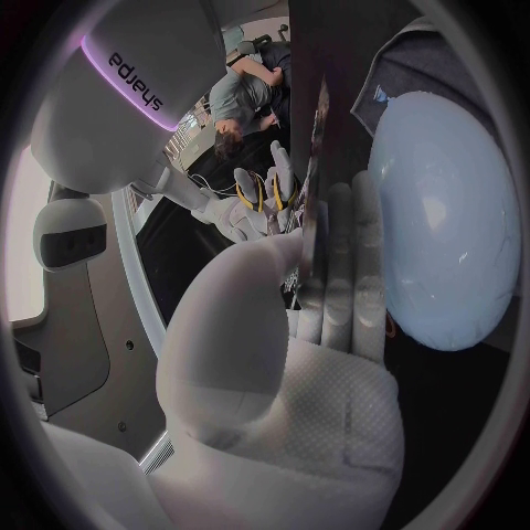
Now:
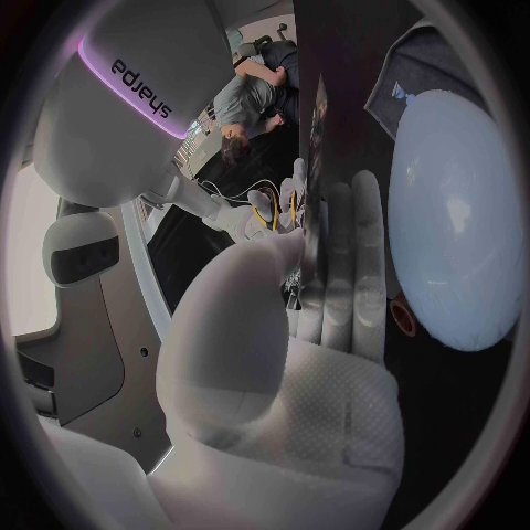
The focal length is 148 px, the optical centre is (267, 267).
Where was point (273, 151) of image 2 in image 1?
[266, 150]
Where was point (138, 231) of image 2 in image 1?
[127, 221]
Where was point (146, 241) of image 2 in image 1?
[135, 231]
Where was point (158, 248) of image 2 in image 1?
[147, 240]
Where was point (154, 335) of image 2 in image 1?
[139, 327]
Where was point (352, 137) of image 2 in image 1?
[339, 140]
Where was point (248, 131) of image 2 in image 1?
[243, 128]
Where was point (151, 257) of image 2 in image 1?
[139, 248]
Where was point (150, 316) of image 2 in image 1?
[136, 308]
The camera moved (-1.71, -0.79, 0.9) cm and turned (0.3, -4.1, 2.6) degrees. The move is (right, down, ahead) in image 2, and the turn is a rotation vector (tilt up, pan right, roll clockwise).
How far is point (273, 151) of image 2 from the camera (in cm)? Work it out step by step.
Same point in image 1: (266, 150)
Lens distortion: too large to triangulate
Estimated depth ≈ 131.0 cm
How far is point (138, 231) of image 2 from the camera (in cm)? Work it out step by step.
Same point in image 1: (127, 221)
Lens distortion: too large to triangulate
Estimated depth ≈ 168.0 cm
